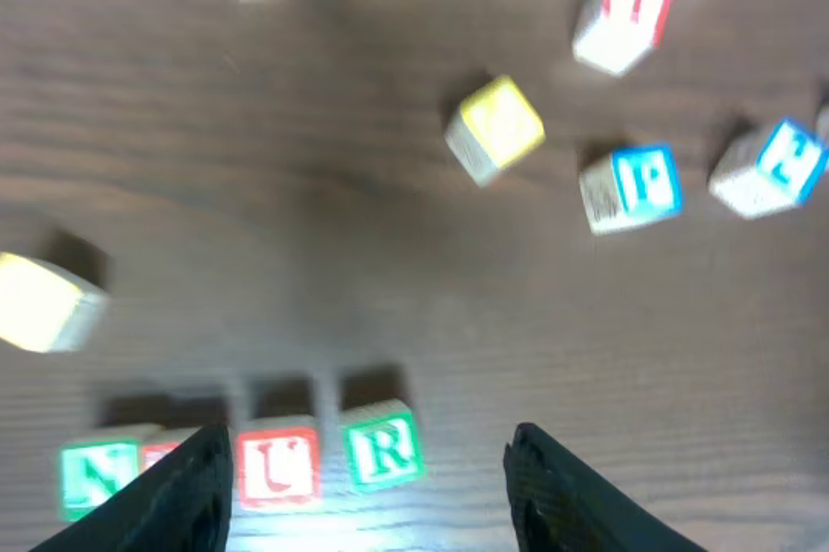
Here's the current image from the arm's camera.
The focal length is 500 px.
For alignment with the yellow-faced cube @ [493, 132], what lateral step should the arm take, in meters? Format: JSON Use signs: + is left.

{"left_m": -0.057}

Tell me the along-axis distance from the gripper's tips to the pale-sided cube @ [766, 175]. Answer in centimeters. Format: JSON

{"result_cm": 15.9}

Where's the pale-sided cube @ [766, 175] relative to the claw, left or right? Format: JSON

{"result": "right"}

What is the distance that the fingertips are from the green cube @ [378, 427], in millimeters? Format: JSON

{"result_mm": 112}

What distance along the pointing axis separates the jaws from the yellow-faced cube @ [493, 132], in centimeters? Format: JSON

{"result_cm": 15.7}

